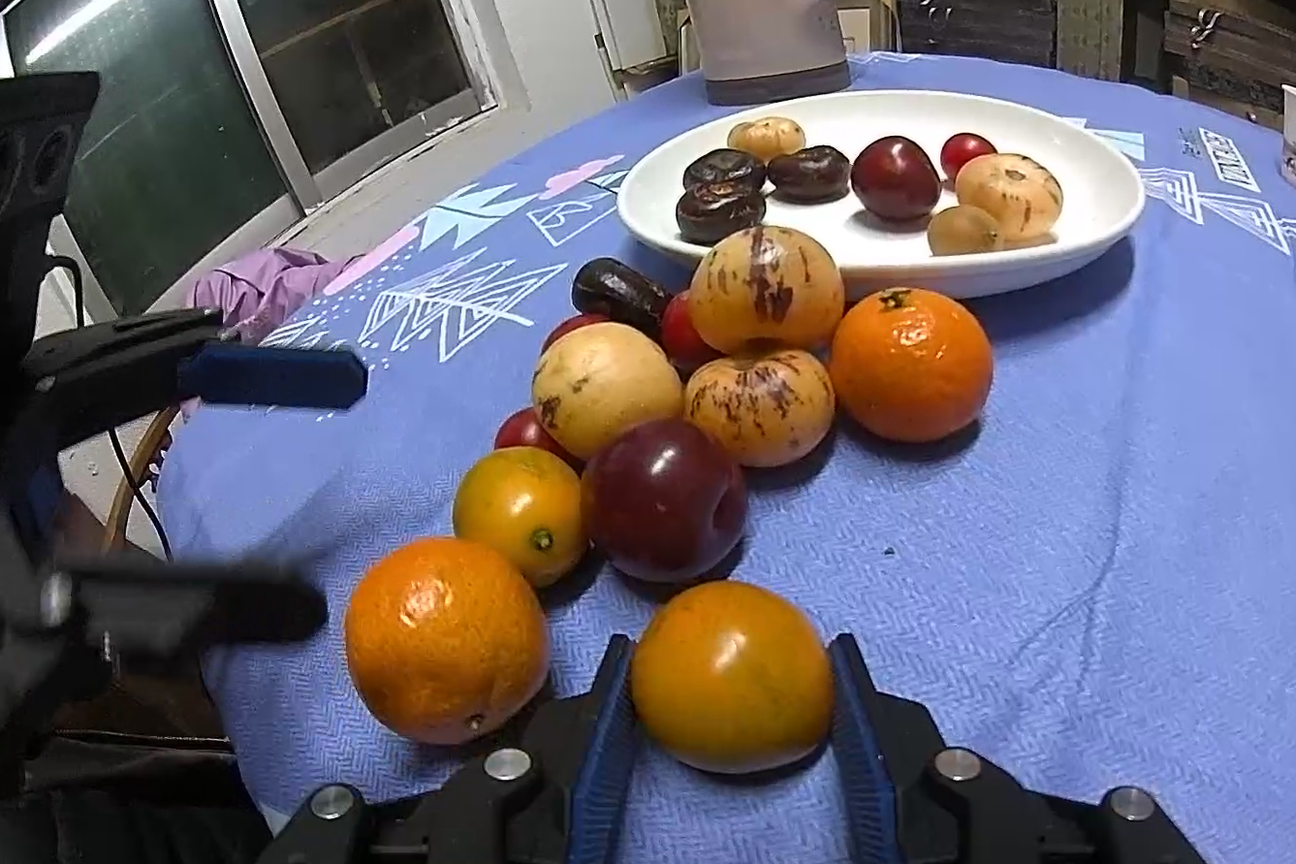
Input: the orange-yellow fruit at x=733, y=674 broader than 5 cm
Output: no
